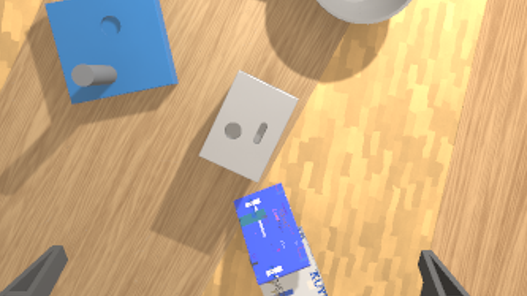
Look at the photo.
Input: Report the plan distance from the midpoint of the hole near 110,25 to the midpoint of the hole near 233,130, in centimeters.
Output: approx. 14.6 cm
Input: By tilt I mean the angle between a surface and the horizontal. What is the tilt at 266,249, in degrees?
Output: approx. 34°
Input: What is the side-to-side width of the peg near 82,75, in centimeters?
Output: approx. 1.8 cm
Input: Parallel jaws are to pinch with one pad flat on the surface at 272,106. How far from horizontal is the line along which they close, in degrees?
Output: approx. 90°
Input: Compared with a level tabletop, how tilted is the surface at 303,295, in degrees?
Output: approx. 0°
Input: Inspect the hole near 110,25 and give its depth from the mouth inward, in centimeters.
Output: approx. 0.4 cm
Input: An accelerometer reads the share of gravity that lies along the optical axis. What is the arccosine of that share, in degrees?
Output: approx. 11°
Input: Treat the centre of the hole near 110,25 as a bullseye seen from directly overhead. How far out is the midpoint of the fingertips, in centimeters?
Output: approx. 15.8 cm
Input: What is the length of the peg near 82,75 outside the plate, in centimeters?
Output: approx. 5.4 cm
